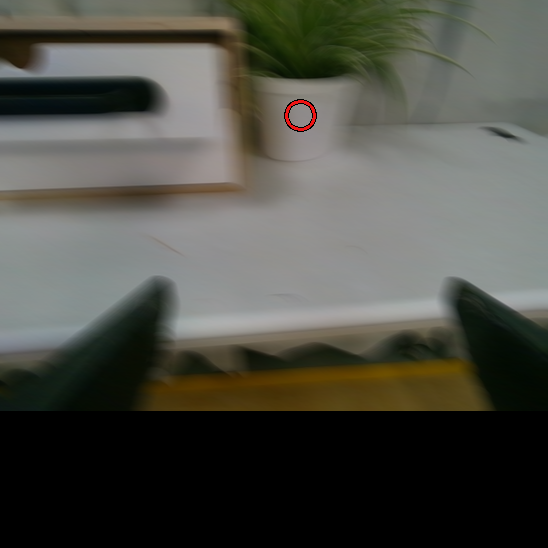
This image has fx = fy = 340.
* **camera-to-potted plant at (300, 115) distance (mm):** 507
